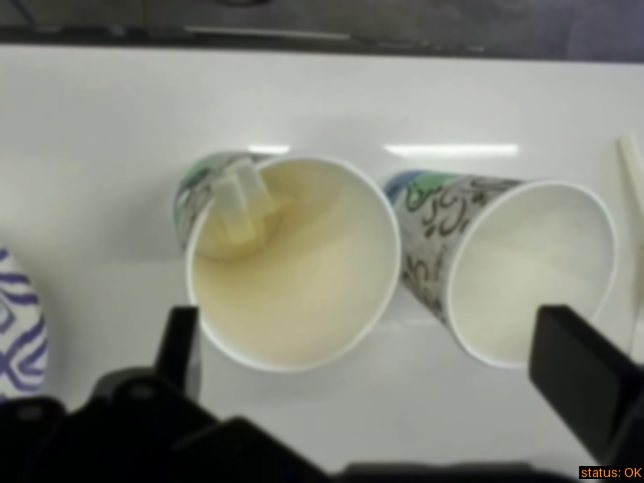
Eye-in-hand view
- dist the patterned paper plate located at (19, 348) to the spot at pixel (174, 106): 14.1 cm
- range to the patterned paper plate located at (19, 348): 28.1 cm
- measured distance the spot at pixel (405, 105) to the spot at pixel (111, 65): 16.4 cm
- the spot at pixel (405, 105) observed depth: 36.3 cm
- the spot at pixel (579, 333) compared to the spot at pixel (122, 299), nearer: The spot at pixel (579, 333)
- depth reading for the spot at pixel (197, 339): 14.7 cm
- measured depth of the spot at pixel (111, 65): 29.7 cm
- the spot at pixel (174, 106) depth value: 31.4 cm
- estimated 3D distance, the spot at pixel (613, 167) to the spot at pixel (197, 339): 36.8 cm
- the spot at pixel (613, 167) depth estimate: 43.4 cm
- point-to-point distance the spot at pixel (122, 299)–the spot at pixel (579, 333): 24.8 cm
